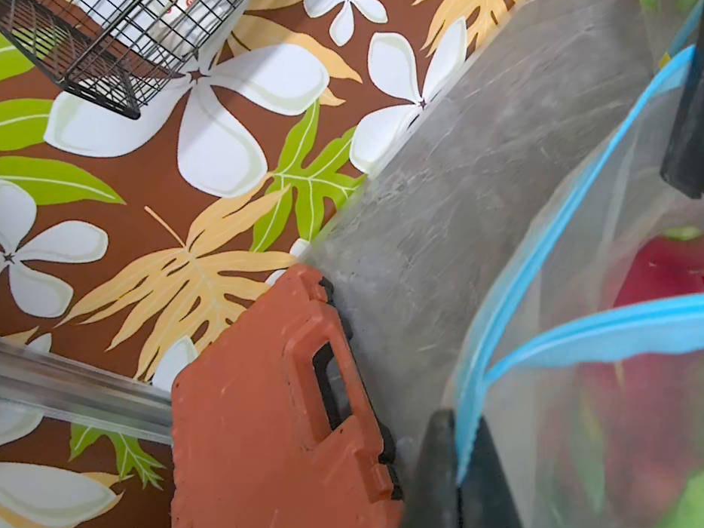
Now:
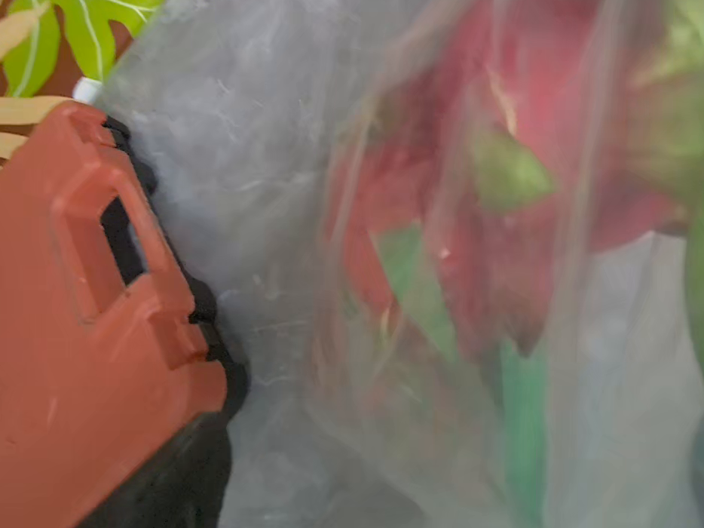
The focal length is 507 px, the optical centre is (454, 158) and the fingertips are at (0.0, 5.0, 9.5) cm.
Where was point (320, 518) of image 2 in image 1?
out of view
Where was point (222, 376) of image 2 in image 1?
[404, 515]
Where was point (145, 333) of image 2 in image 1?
[352, 467]
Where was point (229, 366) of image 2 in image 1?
[404, 503]
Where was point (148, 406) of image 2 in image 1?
out of view
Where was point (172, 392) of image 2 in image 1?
[371, 522]
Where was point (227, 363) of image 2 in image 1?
[404, 501]
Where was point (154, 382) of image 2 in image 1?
[358, 510]
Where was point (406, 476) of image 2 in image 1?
out of view
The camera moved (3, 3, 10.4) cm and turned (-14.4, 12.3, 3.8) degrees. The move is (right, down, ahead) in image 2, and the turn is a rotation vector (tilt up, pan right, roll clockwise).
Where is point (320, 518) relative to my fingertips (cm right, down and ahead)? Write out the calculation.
Same point in image 1: out of view, so can't triangulate
Estimated depth ≈ 28.2 cm
Right of the camera ≈ -7.4 cm
Down from the camera ≈ 18.8 cm
From the fingertips = (right, down, depth) - fingertips = (-7.4, 18.8, 28.2) - (0.0, 5.0, 9.5) = (-7.4, 13.8, 18.7) cm
If I closed now, would that point be between the fingertips? no
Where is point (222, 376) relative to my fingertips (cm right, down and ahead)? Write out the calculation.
Same point in image 1: (404, 515)
Lens distortion: small
Corrected for the turn = (404, 515) rotated by (14.4, -12.3, -3.8) degrees = (322, 365)
Shift in x = 322 - 222 = 100 px
Pixels from centre = 322 - 454 = -132 px
Depth = (focal length * move right - pixels from centre * move ahead) / shift = (507 * 3 - (-132) * 10.4) / 100 = (1521 - (-1372.8)) / 100 = 2893.8 / 100 = 28.9 cm
Right of the camera ≈ -13.2 cm
Down from the camera ≈ 11.6 cm
From the fingertips = (right, down, depth) - fingertips = (-13.2, 11.6, 28.9) - (0.0, 5.0, 9.5) = (-13.2, 6.6, 19.4) cm
If I closed now, would that point be between the fingertips? no
